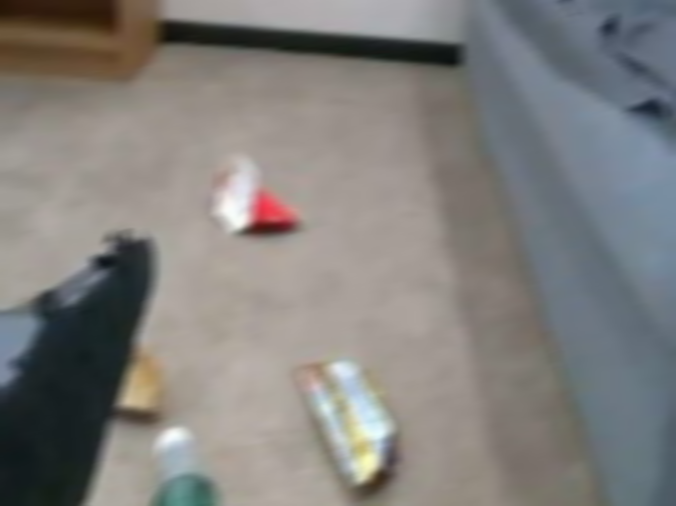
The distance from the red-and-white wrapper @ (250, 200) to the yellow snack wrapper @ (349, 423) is 44.3 centimetres.
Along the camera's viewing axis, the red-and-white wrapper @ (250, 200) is 112.6 centimetres out.
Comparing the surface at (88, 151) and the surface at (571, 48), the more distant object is the surface at (88, 151).
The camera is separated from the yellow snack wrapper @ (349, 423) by 75.8 centimetres.
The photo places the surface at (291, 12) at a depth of 194.4 centimetres.
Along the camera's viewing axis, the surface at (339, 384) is 81.2 centimetres out.
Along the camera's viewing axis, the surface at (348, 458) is 72.6 centimetres out.
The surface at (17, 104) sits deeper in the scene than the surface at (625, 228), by 90.2 centimetres.
